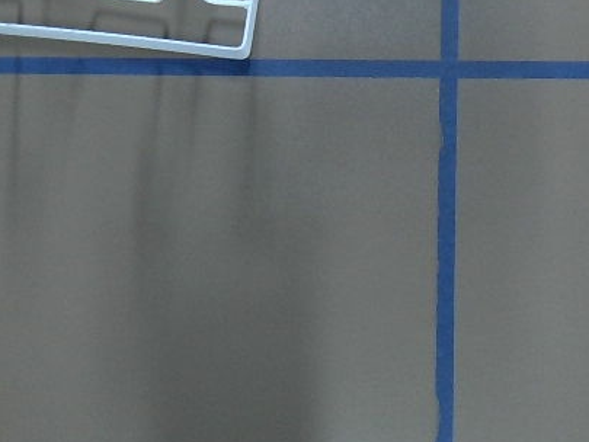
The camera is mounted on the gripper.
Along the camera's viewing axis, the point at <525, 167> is 0.36 metres out.
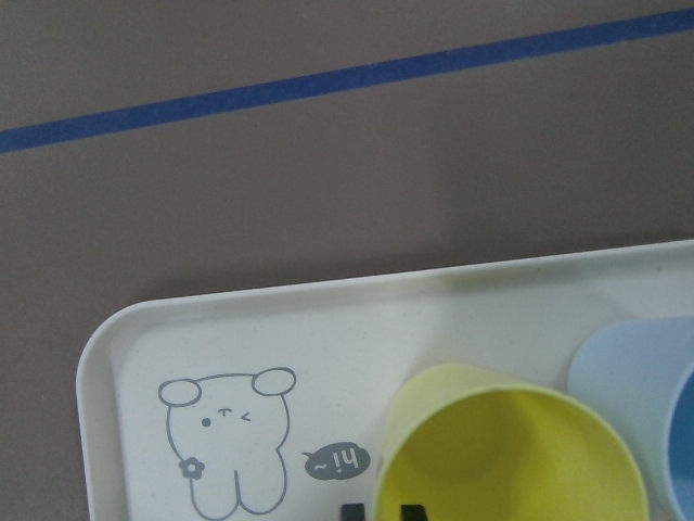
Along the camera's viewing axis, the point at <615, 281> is 0.23 metres out.
